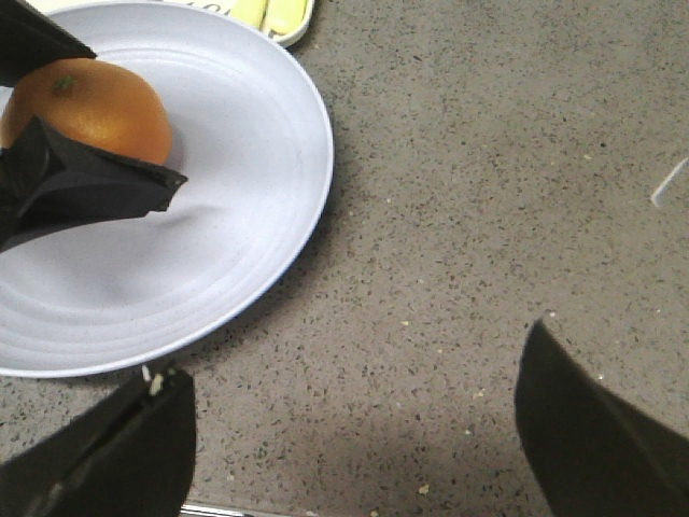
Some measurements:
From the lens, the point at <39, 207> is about 7 inches away.
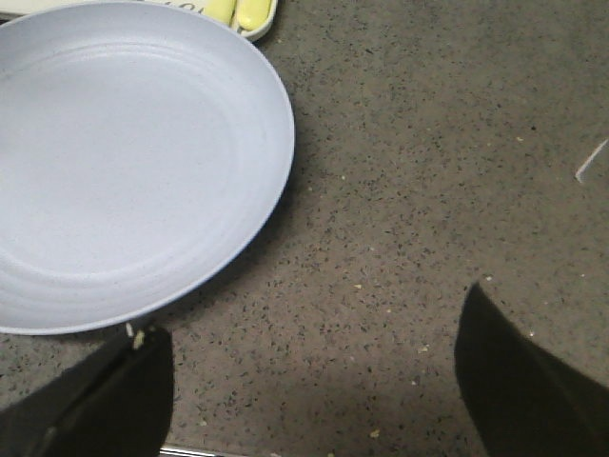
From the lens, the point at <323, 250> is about 10 inches away.
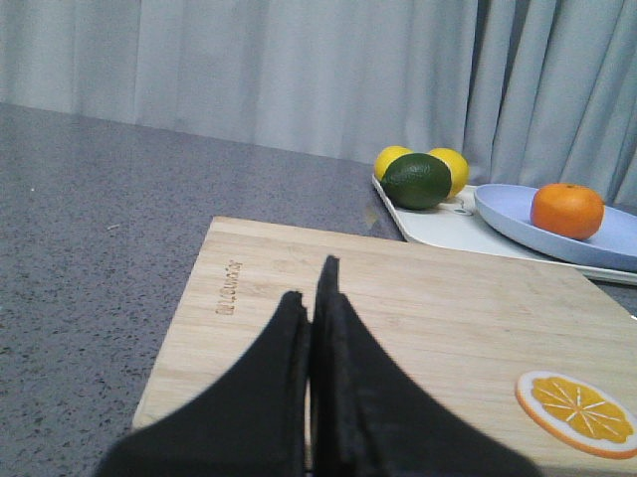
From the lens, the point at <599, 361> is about 12 inches away.
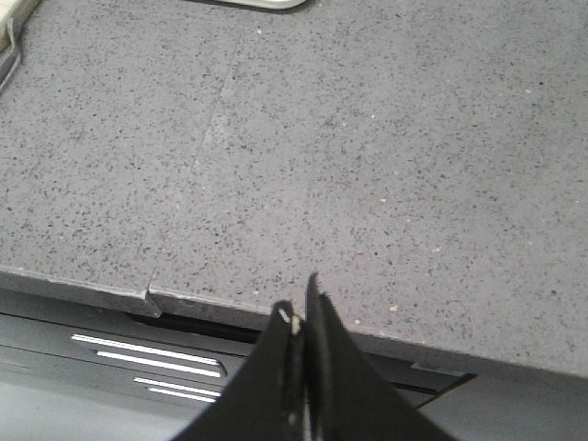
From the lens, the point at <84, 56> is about 14 inches away.
